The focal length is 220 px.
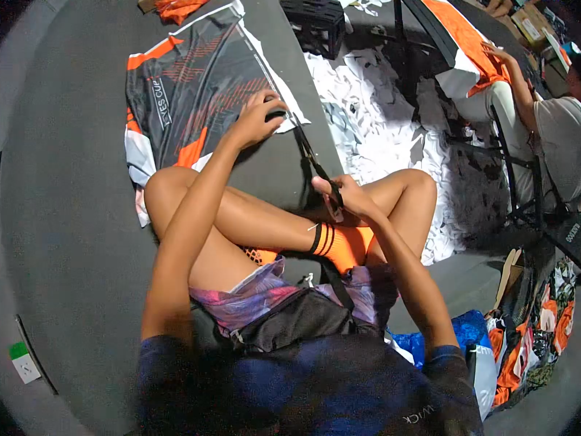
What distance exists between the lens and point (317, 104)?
0.49m

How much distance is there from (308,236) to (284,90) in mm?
340

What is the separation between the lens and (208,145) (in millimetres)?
458

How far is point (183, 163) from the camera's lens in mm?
447

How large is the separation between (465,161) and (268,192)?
1.04 m

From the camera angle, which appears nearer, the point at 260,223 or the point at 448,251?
the point at 260,223

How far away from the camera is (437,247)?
2.819ft

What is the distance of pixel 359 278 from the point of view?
1.394 feet

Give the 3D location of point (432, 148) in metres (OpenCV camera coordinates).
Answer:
(0.671, -0.333, 0.861)

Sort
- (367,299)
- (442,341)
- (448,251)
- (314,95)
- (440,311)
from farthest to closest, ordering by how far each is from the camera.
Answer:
(448,251) > (314,95) > (367,299) > (440,311) > (442,341)

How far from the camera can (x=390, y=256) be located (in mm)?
371

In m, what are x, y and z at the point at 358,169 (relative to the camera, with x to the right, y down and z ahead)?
(0.258, -0.186, 0.805)

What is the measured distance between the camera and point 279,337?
360mm

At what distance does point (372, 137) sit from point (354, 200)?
58.7cm

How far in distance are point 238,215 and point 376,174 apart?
616 mm

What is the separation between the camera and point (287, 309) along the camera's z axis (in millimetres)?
393

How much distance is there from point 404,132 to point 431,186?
1.798ft

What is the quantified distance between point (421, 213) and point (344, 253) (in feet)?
0.65

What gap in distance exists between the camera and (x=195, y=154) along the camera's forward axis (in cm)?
45.5

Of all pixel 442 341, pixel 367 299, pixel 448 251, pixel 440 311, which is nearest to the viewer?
pixel 442 341

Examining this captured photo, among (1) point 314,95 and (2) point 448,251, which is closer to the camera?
(1) point 314,95

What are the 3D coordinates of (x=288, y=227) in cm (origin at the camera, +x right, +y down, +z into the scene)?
(-0.4, 1.9, 42.1)
